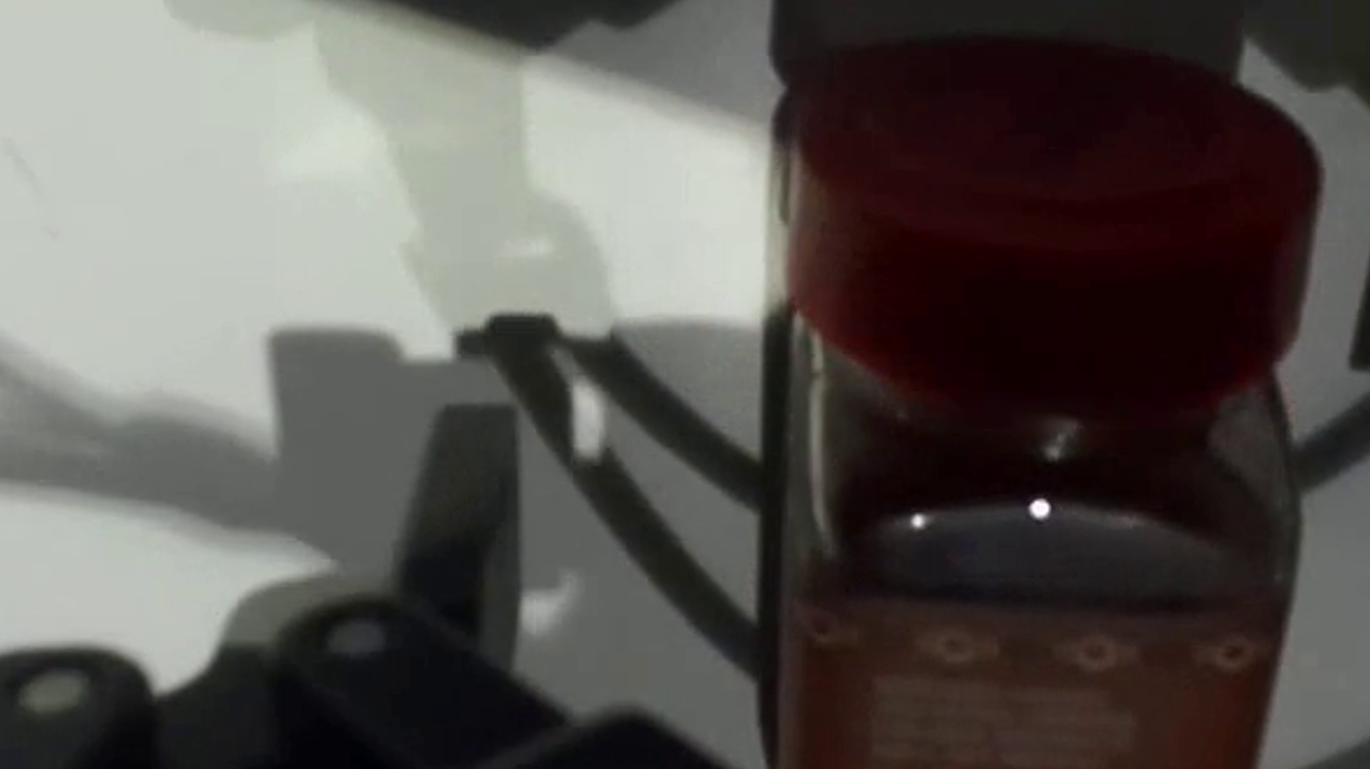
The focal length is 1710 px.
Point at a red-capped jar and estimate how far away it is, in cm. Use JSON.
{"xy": [1047, 192], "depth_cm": 13.2}
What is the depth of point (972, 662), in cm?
14.5
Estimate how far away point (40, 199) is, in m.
0.19
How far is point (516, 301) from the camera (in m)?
0.19
